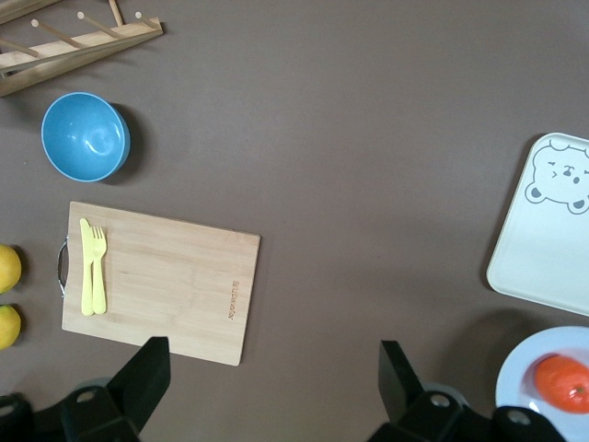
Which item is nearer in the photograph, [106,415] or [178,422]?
[106,415]

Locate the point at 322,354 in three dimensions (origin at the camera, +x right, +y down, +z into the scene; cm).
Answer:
(4.5, 22.9, 63.2)

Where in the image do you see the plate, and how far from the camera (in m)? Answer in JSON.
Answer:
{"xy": [518, 376], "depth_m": 0.604}

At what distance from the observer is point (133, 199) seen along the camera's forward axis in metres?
0.608

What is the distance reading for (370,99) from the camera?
56.3 cm

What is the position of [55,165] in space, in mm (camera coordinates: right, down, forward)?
(-378, -93, 552)

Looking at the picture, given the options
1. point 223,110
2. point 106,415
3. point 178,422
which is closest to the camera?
point 106,415

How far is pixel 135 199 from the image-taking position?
0.608 m

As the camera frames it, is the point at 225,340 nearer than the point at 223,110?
No

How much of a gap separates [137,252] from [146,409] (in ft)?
1.736

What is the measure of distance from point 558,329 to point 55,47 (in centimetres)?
90.0

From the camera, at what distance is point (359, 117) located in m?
0.568

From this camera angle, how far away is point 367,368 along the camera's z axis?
631 millimetres

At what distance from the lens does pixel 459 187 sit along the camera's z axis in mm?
576

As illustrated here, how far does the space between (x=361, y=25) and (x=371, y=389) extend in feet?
2.008

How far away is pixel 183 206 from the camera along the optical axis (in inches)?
23.83

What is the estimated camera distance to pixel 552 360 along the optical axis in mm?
585

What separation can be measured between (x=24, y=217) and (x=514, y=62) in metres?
0.855
